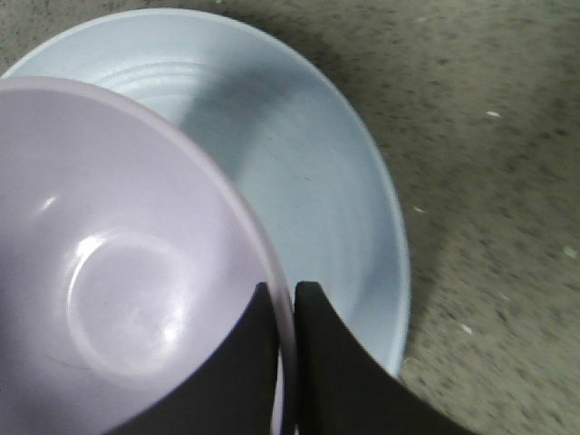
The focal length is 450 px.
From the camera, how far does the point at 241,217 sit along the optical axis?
0.110 m

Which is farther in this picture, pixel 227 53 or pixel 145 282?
pixel 227 53

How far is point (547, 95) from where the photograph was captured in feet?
0.624

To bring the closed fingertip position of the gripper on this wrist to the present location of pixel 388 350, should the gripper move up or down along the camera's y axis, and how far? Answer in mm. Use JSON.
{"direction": "down", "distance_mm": 25}

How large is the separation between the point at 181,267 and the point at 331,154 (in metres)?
0.075

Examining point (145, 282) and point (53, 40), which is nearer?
point (145, 282)

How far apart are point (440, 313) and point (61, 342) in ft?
0.475

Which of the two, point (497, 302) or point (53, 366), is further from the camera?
point (497, 302)

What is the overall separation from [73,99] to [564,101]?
18.4 cm

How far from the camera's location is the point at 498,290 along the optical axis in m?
0.184

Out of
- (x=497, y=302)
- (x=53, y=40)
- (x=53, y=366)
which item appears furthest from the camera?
(x=53, y=40)

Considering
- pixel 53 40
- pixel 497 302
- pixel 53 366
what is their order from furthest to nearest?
pixel 53 40, pixel 497 302, pixel 53 366

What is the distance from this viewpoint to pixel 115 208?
156mm

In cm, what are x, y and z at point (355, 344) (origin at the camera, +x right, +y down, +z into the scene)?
(1.2, 2.8, 8.7)

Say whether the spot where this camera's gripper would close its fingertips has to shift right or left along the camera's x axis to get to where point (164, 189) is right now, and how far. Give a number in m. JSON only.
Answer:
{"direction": "left", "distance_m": 0.041}

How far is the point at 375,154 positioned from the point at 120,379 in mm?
121

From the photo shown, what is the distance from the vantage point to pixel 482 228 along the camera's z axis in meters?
0.188

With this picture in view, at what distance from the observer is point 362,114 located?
0.669 feet

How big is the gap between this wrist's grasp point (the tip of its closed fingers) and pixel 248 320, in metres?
0.027

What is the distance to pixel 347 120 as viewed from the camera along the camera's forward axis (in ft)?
0.583

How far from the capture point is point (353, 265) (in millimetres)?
184

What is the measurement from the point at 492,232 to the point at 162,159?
0.134m

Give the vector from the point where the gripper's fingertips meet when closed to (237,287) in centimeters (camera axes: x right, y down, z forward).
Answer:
(-1.7, -0.2, 2.2)

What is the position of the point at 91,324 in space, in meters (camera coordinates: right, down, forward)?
(-0.070, 0.044, 0.159)

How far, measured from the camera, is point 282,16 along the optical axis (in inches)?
8.61

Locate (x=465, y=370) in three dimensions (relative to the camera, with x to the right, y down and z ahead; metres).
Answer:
(0.070, 0.068, 0.183)
